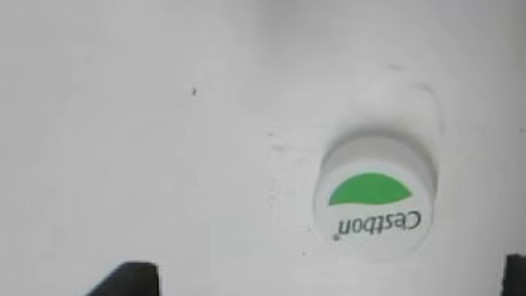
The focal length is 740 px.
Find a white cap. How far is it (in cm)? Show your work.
Pixel: (377, 180)
Edge pixels: (369, 260), (380, 135)
Apparent span = √((380 - 369)² + (260 - 135)²) = 125 px
True span ≈ 3.3 cm
Distance = focal length × true span / apparent span = 740 × 3.3 / 125 = 19.5 cm
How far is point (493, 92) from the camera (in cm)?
18.1
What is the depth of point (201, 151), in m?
0.198
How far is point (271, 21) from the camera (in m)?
0.180
